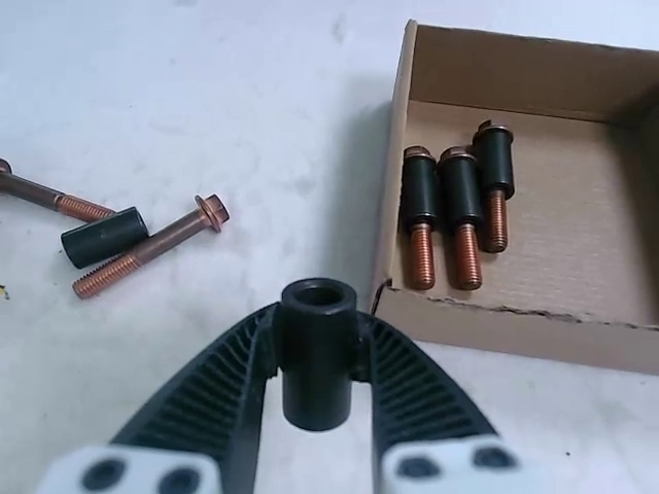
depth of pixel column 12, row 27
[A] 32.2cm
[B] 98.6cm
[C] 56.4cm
A
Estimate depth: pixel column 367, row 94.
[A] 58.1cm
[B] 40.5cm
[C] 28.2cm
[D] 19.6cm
C
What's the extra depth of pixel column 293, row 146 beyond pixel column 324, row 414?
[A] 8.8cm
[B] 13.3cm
B
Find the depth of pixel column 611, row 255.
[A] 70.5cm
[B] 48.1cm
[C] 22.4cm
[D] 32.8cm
C
